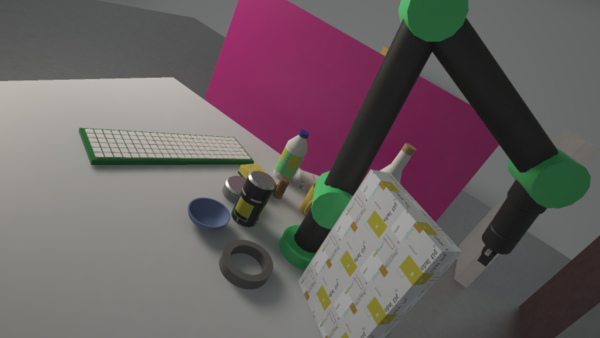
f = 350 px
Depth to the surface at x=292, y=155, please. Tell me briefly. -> About 101.6 cm.
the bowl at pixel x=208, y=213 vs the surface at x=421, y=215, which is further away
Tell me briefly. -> The bowl at pixel x=208, y=213, it's more distant.
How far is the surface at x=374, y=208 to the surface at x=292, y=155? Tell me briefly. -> Looks like 46.0 cm.
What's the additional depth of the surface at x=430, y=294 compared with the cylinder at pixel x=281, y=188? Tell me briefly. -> Looks like 162.0 cm.
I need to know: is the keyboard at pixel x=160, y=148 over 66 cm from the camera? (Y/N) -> Y
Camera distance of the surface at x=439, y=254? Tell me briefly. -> I'd estimate 48.1 cm.
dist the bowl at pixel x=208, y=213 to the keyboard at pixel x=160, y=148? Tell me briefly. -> Around 23.5 cm.
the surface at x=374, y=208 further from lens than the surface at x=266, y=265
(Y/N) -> N
